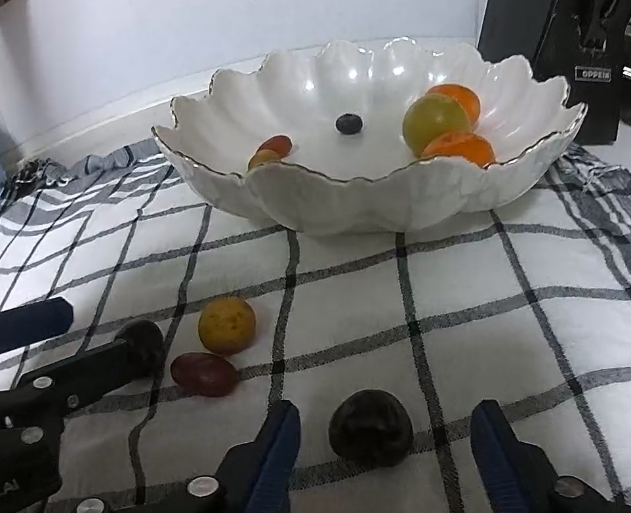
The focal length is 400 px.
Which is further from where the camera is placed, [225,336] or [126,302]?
[126,302]

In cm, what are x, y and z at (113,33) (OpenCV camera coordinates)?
(-23.3, -24.8, 35.9)

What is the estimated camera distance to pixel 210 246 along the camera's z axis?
0.816 feet

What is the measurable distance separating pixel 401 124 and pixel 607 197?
0.574 ft

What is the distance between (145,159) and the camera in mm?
387

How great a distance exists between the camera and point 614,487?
0.098 meters

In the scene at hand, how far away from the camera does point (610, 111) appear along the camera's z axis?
27.4 cm

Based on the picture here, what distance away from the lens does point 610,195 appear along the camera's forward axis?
227 mm

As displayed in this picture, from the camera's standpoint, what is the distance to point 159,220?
0.939ft

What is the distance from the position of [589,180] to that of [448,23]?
269mm

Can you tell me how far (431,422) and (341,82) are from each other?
1.042ft

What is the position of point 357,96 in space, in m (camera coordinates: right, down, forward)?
(0.034, -0.150, 0.356)

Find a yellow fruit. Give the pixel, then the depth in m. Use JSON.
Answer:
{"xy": [227, 325], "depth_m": 0.173}

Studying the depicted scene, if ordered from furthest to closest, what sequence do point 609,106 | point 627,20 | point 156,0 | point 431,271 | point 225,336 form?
1. point 156,0
2. point 609,106
3. point 627,20
4. point 431,271
5. point 225,336

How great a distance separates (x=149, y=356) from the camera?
0.172m

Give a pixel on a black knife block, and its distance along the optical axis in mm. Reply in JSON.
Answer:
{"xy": [549, 20], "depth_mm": 239}

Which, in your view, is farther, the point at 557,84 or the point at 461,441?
the point at 557,84

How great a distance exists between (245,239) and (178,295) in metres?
0.055

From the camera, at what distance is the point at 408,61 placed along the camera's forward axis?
34.7 cm

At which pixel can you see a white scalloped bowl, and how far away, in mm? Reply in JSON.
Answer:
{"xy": [366, 205], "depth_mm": 173}
